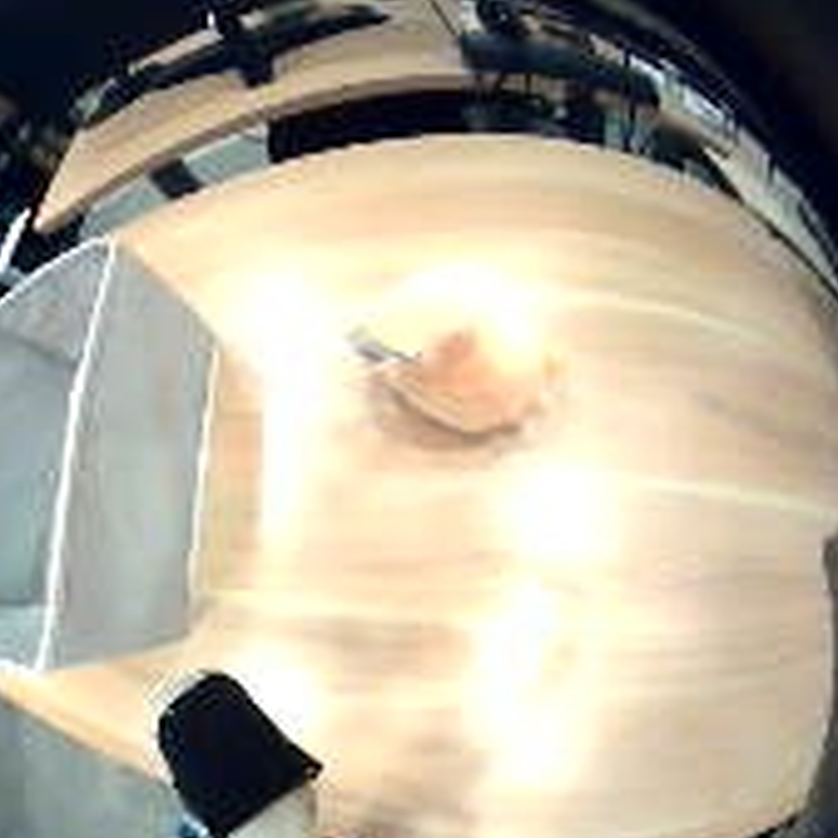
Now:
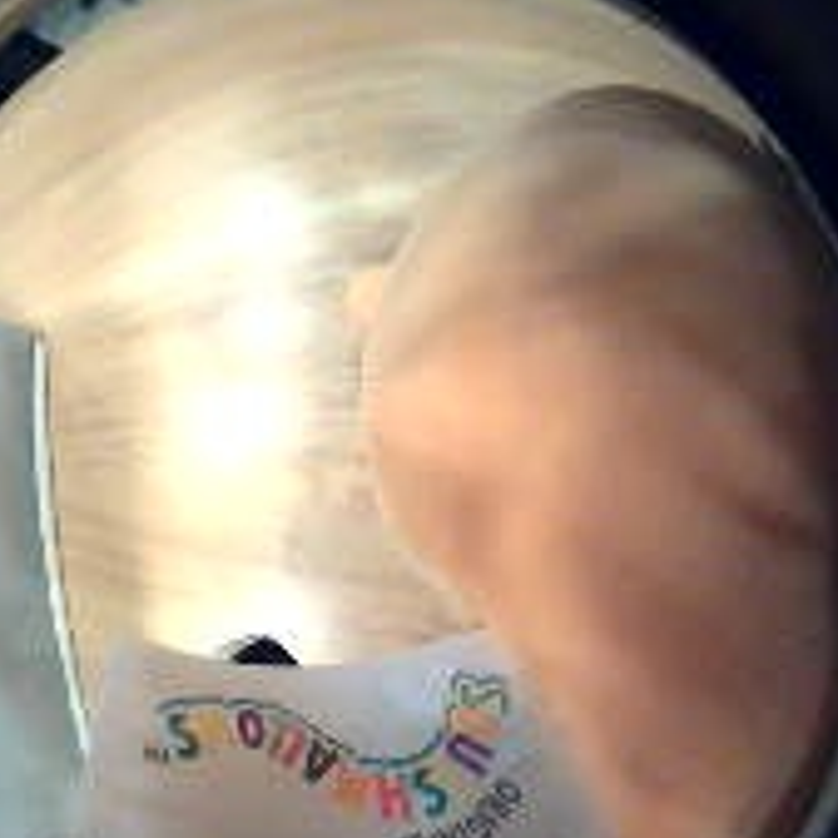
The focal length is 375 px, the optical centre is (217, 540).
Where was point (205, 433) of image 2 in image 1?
[303, 378]
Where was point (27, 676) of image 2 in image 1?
[183, 491]
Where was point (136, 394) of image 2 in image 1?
[271, 365]
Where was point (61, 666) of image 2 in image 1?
[196, 500]
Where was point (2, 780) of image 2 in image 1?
[155, 544]
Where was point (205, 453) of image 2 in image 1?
[302, 385]
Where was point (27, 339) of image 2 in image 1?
[213, 337]
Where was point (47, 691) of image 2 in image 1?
[188, 508]
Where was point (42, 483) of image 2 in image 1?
[209, 402]
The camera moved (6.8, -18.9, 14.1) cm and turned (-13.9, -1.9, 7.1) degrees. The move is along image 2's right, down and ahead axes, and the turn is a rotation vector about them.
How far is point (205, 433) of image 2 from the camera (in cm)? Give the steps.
In image 1: (303, 378)
Lens distortion: too large to triangulate
Depth by eye ≈ 12.8 cm
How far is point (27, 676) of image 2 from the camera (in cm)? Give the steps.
In image 1: (183, 491)
Lens distortion: too large to triangulate
Depth by eye ≈ 17.3 cm
